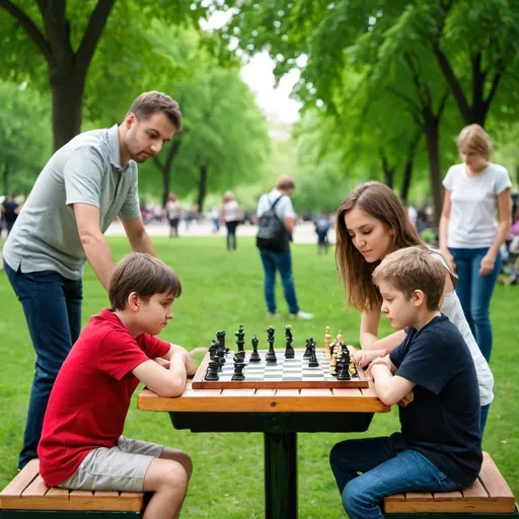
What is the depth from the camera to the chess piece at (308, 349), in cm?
383.5
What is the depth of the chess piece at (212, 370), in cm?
329.1
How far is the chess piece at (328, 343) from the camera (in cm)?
385.4
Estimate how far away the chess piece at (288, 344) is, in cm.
386.7
